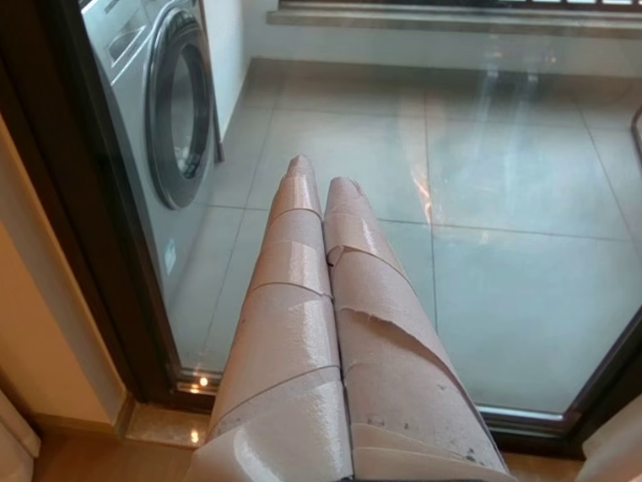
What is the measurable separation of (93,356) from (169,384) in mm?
241

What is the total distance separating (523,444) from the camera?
47.31 inches

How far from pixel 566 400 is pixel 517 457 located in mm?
174

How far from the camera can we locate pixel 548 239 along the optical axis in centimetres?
81.8

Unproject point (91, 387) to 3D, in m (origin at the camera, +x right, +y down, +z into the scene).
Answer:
(-0.433, 0.277, 0.978)

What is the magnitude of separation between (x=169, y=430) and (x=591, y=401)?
0.886 meters

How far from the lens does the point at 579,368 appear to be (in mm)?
1045

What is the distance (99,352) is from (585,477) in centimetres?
99.1

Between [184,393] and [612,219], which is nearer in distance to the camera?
[612,219]

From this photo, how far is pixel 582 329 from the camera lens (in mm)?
961

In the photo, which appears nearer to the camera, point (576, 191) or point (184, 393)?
point (576, 191)

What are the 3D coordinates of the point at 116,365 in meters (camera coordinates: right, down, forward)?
(-0.428, 0.261, 1.090)

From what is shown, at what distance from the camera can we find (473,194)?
0.825 meters

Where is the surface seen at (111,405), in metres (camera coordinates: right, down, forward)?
(-0.446, 0.349, 1.106)

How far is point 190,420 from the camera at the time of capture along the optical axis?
4.035 ft

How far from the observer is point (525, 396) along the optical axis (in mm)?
1157

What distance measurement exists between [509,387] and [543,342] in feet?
0.569

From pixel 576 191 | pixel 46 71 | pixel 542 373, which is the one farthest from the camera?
pixel 542 373

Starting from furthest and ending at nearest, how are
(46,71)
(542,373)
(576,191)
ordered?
(542,373), (576,191), (46,71)

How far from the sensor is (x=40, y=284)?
0.731 metres

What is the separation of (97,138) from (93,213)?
5.22 inches

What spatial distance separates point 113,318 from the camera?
0.956 m

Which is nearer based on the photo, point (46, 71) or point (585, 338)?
point (46, 71)
